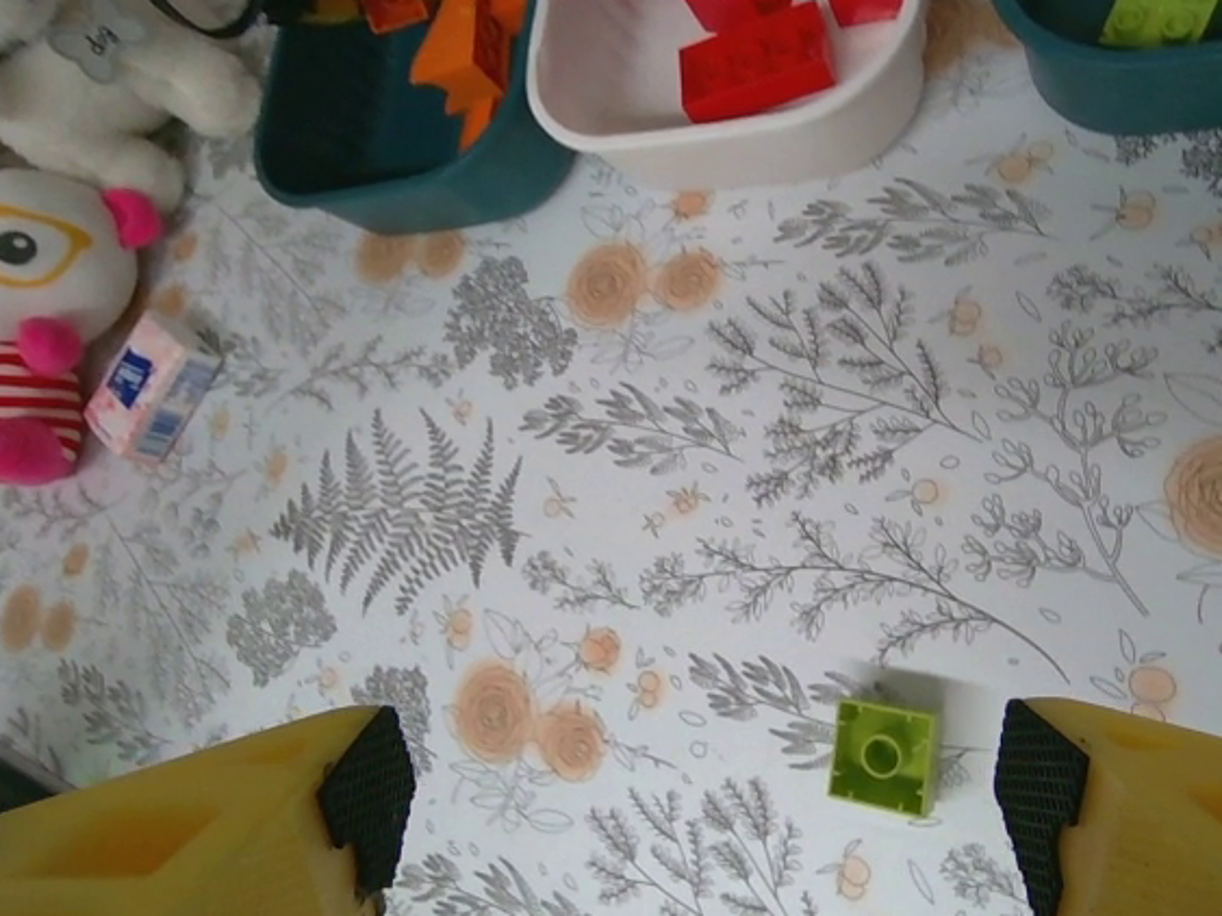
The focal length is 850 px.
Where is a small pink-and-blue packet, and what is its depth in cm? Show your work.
Position in the image: (153, 387)
Edge pixels: (114, 452), (186, 328)
Size in pixels = sqrt((186 - 114)^2 + (452 - 328)^2) = 143 px
Physical size: about 7.9 cm
Depth = focal length * physical size / size in pixels = 850 * 7.9 / 143 = 47.0 cm
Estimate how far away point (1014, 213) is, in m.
0.320
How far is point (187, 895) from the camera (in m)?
0.056
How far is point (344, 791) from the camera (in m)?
0.078
